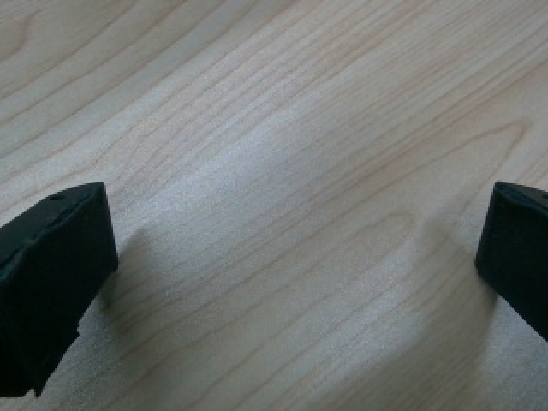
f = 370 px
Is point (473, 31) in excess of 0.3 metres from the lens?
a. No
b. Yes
a
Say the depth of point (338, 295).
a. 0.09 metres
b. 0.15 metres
a
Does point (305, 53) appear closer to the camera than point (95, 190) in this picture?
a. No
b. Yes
a
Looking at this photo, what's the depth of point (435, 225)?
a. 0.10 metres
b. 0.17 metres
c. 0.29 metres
a
